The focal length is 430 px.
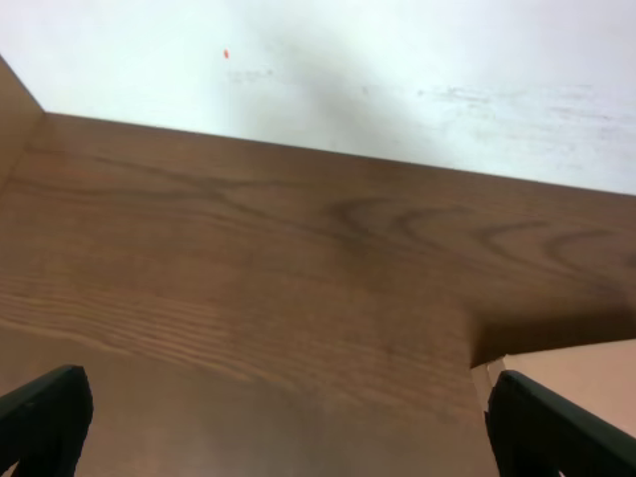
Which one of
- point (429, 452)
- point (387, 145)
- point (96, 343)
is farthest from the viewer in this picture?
point (387, 145)

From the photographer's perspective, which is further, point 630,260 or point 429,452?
point 630,260

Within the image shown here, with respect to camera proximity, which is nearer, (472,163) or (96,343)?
(96,343)

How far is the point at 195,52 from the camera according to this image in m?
0.536

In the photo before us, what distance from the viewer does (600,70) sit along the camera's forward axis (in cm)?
47.3

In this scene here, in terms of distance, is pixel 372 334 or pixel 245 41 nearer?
pixel 245 41

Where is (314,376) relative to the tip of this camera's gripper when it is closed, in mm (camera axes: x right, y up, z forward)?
(3, -137, 436)

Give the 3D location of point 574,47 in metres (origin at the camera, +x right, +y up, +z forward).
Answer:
(0.258, 0.194, 0.451)

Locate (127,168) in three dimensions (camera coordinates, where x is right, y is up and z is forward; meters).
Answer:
(-0.301, 0.110, 0.659)

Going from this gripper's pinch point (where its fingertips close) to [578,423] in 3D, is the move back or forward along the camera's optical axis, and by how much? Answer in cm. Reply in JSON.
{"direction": "back", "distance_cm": 2.3}

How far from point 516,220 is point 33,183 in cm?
73.1

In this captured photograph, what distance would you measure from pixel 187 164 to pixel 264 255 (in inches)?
7.90

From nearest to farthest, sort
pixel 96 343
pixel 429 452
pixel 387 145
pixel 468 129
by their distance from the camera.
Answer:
pixel 429 452 → pixel 96 343 → pixel 468 129 → pixel 387 145

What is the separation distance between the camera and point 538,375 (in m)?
0.440

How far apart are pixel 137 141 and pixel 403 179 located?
0.430 meters

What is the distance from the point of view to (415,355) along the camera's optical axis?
0.544 metres

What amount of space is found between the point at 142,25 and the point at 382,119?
1.079ft

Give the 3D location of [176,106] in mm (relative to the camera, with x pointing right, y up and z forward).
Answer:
(-215, 201, 640)

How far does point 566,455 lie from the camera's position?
0.073m

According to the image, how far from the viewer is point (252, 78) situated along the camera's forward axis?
564 mm

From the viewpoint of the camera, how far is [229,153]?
674mm

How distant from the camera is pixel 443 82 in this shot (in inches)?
20.45

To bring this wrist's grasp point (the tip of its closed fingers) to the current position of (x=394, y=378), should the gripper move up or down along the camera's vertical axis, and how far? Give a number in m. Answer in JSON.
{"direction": "down", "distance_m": 0.137}

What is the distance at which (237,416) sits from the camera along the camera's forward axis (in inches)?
20.06

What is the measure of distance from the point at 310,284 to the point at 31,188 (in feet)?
1.529

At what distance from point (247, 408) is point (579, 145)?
1.765ft

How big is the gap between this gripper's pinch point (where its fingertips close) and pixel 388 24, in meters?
0.457
